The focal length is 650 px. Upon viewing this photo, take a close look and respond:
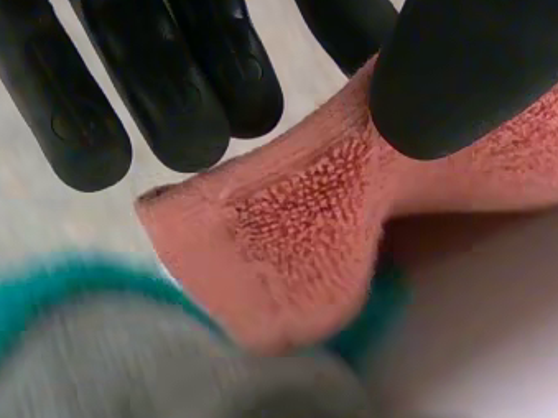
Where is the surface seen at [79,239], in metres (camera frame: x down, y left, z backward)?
(0.028, 0.183, -0.589)

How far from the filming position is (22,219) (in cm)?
57.0

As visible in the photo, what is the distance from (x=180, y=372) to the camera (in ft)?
0.59

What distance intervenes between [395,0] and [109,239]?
370 millimetres

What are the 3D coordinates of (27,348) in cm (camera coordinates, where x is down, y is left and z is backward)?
(3.8, 7.0, -17.8)

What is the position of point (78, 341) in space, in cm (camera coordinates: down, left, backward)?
(3.7, 5.6, -18.1)

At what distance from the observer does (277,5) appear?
0.61 meters

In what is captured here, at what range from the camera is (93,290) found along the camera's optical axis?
0.20 meters

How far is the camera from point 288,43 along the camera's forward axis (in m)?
0.62

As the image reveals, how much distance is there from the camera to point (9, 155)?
1.827ft

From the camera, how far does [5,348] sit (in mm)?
178

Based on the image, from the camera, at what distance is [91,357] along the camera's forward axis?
177 millimetres

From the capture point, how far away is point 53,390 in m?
0.17
